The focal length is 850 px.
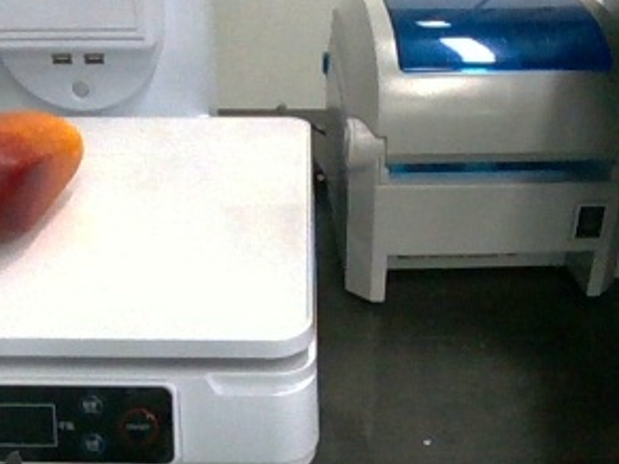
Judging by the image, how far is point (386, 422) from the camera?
45.0cm

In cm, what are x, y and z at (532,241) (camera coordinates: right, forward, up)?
(13.8, 54.1, -0.7)

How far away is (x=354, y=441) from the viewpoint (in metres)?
0.434

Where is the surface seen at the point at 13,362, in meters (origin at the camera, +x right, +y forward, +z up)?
(-0.126, 0.360, -0.056)

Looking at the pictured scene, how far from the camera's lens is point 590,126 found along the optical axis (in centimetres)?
50.5

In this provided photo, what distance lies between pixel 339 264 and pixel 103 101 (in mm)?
230

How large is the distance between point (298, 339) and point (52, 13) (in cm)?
36.5

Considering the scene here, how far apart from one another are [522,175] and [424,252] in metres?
0.074

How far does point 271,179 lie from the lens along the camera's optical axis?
514mm

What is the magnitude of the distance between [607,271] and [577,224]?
0.143ft

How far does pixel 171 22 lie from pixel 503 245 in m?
0.297

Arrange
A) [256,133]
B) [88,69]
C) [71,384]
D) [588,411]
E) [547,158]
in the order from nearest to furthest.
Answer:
[71,384]
[588,411]
[547,158]
[256,133]
[88,69]

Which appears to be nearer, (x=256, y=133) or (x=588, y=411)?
(x=588, y=411)

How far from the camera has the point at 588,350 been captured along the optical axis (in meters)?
0.512

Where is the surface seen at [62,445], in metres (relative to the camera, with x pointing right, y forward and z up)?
(-0.106, 0.364, -0.093)

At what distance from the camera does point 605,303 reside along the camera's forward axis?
0.560 meters

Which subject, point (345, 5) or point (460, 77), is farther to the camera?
point (345, 5)

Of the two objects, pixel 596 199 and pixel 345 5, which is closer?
pixel 596 199

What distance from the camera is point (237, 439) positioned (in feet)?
1.220

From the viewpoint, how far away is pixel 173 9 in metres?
0.647

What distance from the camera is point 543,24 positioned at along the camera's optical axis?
20.28 inches

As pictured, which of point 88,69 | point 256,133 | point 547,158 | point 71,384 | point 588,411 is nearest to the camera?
point 71,384

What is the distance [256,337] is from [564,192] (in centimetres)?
24.7
